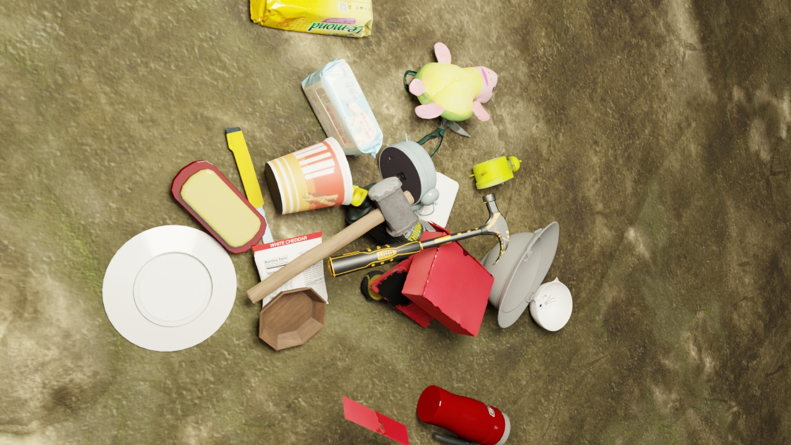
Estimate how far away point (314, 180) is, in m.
0.934
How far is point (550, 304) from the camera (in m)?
1.308
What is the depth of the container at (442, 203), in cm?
116.6
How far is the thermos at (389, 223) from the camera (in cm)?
109.6
